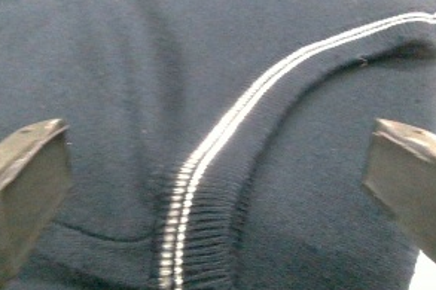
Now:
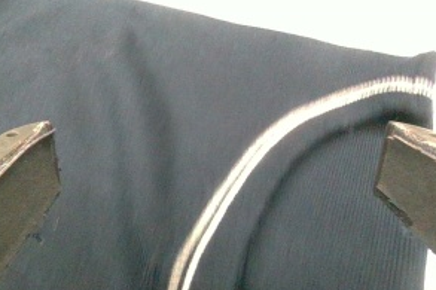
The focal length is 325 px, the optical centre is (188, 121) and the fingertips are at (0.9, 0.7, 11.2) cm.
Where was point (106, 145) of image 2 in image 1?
[117, 79]
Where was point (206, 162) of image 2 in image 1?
[213, 94]
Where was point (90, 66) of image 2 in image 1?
[101, 10]
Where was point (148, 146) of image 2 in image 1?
[157, 79]
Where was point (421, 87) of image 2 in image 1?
out of view
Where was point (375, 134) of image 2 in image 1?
[388, 68]
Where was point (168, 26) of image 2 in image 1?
out of view
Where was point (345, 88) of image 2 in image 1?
[359, 23]
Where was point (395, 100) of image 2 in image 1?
[412, 33]
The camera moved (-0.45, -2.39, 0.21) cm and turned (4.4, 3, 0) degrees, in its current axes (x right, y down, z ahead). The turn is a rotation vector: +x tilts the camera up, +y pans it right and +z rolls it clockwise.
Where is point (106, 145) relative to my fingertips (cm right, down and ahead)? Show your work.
Same point in image 1: (117, 79)
Lens distortion: small
With the camera's turn undone = (117, 79) rotated by (-4.4, -3, 0) degrees = (100, 104)
Shift in y = 104 - 145 = -41 px
Pixels from centre = 104 - 121 = -17 px
Depth = (focal length * move down - pixels from centre * move ahead) / shift = (325 * (-2.39) - (-17) * 0.21) / (-41) = (-776.75 - (-3.57)) / (-41) = -773.18 / (-41) = 18.9 cm
Right of the camera = (x - centre x) * depth / focal length = (106 - 188) * 18.9 / 325 = -4.8 cm
Down from the camera = (y - centre y) * depth / focal length = (145 - 121) * 18.9 / 325 = 1.4 cm
From the fingertips = (right, down, depth) - fingertips = (-4.8, 1.4, 18.9) - (0.9, 0.7, 11.2) = (-5.7, 0.7, 7.7) cm
Between the fingers? no
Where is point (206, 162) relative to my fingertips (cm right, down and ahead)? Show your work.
Same point in image 1: (213, 94)
Lens distortion: small
With the camera's turn undone = (213, 94) rotated by (-4.4, -3, 0) degrees = (196, 119)
Shift in y = 119 - 162 = -43 px
Pixels from centre = 119 - 121 = -2 px
Depth = (focal length * move down - pixels from centre * move ahead) / shift = (325 * (-2.39) - (-2) * 0.21) / (-43) = (-776.75 - (-0.42)) / (-43) = -776.33 / (-43) = 18.1 cm
Right of the camera = (x - centre x) * depth / focal length = (206 - 188) * 18.1 / 325 = 1.0 cm
Down from the camera = (y - centre y) * depth / focal length = (162 - 121) * 18.1 / 325 = 2.3 cm
From the fingertips = (right, down, depth) - fingertips = (1.0, 2.3, 18.1) - (0.9, 0.7, 11.2) = (0.1, 1.6, 6.9) cm
Between the fingers? no
